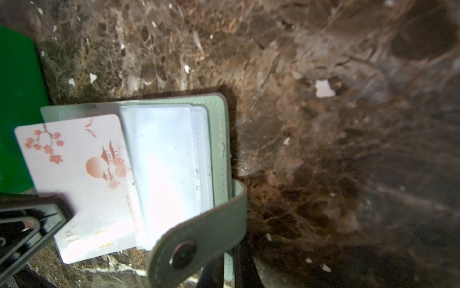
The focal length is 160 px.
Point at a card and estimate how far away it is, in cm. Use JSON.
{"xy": [74, 152], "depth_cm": 9.9}
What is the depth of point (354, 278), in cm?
7.5
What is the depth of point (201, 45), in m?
0.081
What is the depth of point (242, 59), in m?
0.075
